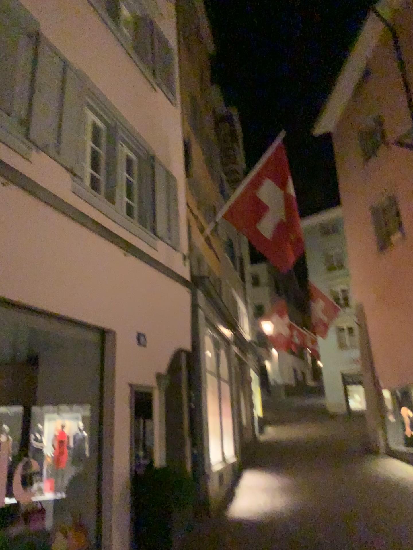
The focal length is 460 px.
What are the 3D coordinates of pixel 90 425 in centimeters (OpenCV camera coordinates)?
(-118, 161, 470)

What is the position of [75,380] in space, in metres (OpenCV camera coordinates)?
(-1.32, 1.13, 4.64)

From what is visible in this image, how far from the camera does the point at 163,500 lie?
4.54 m

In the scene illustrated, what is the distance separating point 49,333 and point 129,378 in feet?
3.55

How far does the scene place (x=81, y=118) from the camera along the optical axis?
16.1 feet

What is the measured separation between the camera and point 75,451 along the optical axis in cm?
450

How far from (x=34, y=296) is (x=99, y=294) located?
94 cm

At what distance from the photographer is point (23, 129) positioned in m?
4.07

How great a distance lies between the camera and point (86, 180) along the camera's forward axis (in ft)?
15.9

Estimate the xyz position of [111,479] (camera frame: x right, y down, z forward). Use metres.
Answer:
(-0.92, 2.05, 4.47)

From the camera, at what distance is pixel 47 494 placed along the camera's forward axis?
3.95 meters

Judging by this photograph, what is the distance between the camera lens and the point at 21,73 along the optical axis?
416cm

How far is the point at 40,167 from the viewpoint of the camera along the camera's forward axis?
4180 mm

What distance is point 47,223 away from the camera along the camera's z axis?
164 inches
